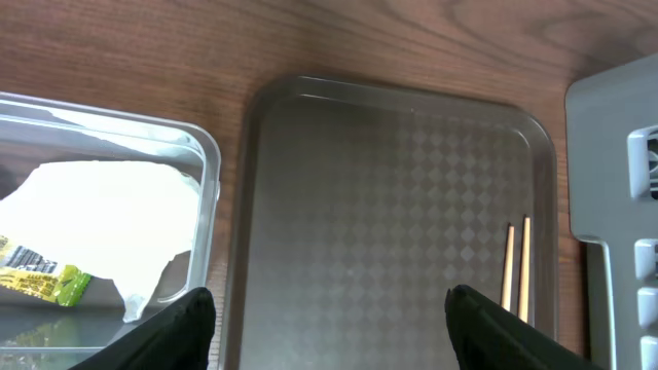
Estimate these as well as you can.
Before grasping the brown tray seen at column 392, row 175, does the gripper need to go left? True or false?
False
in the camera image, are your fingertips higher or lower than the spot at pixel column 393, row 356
Higher
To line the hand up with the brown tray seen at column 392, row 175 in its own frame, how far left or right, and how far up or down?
0.055m right / 0.051m down
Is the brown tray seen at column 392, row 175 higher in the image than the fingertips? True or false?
True
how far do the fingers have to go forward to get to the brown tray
About 0.202m
